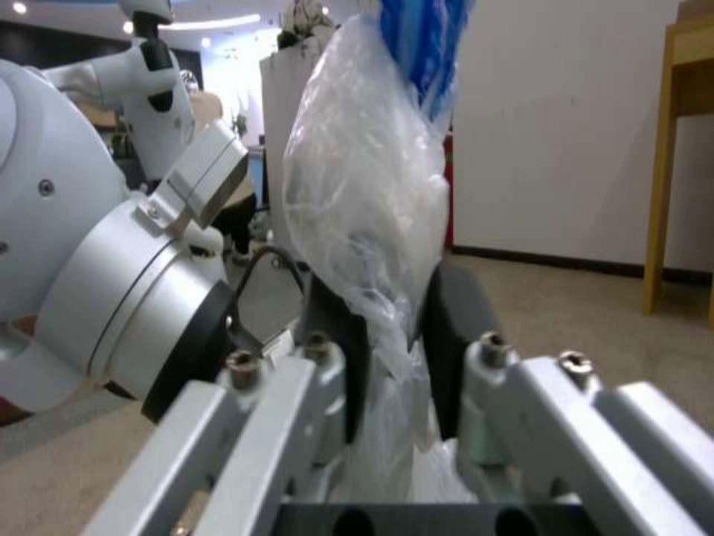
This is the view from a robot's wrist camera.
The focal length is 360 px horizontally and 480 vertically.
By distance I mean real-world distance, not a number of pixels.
[INFO] dist the spot at pixel 27,350 to the spot at pixel 480,234: 2.3 meters
[INFO] the spot at pixel 610,219 → the spot at pixel 85,298 length: 2.1 meters
[INFO] the spot at pixel 666,176 distance to camera: 1.4 meters
[INFO] real distance the spot at pixel 591,188 to the spot at pixel 13,295: 2.2 meters
[INFO] measured depth of the spot at pixel 480,234: 2.3 meters
[INFO] depth at the spot at pixel 591,188: 1.8 meters
